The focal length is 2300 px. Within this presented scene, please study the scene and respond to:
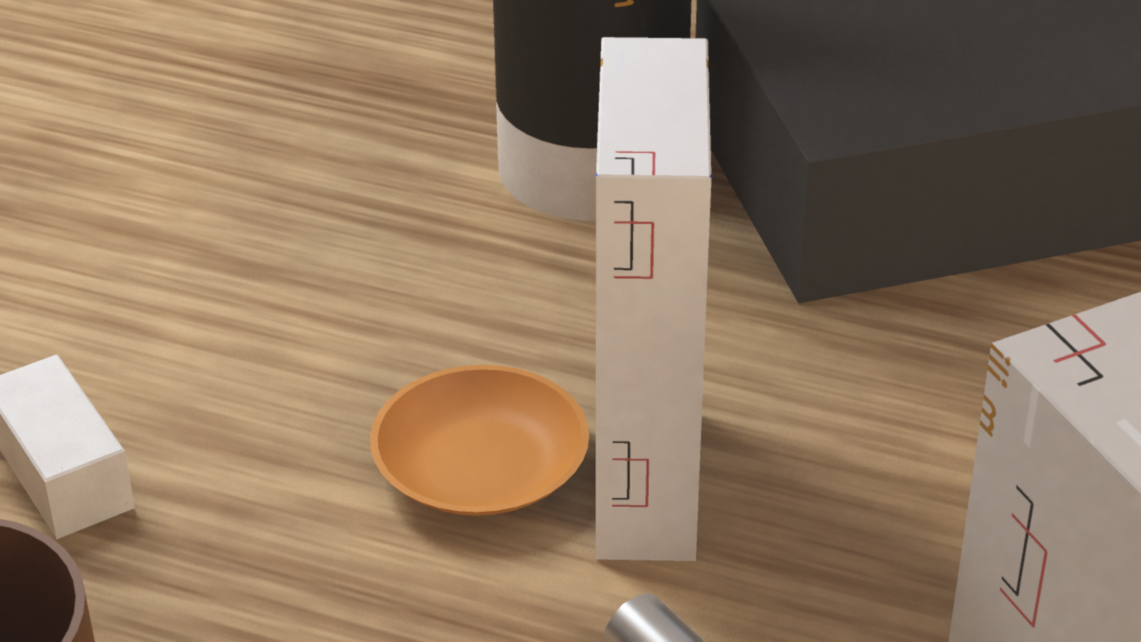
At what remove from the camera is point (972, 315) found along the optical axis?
0.990m

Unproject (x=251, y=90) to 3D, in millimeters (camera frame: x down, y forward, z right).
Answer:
(-113, 1128, -156)

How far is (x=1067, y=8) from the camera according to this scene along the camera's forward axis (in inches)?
40.92

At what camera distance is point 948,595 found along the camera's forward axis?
2.827 feet

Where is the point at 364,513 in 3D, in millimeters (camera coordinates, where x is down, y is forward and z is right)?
(75, 898, -80)

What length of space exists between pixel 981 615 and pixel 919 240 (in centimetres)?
27.3

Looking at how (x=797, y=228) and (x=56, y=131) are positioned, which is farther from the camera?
(x=56, y=131)

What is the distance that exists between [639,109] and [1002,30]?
11.51 inches

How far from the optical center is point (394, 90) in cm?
112.7

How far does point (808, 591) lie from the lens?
0.864 meters

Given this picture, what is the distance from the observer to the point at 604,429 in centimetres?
83.4

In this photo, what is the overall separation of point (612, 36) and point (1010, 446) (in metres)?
0.341

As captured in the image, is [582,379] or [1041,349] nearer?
[1041,349]

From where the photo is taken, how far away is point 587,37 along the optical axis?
0.982 metres

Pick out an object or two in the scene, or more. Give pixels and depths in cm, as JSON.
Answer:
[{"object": "bowl", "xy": [479, 439], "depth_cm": 92.5}, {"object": "box", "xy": [650, 295], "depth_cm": 79.4}]

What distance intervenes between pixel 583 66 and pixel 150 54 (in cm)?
27.1

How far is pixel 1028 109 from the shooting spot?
3.205 feet
